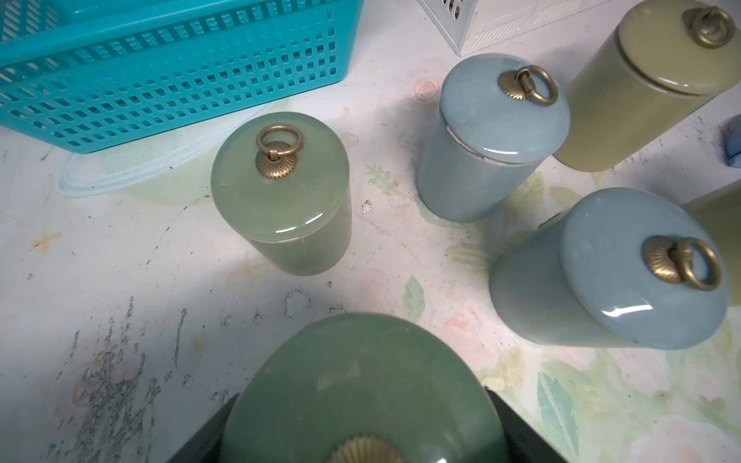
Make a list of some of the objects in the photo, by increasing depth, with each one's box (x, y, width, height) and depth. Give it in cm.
1. olive ceramic canister: [490, 188, 239, 162], 12.2 cm
2. olive ceramic canister: [211, 112, 140, 163], 13.5 cm
3. blue ceramic canister: [417, 54, 153, 169], 14.5 cm
4. teal plastic basket: [0, 0, 363, 153], 18.0 cm
5. white plastic basket: [418, 0, 191, 56], 25.8 cm

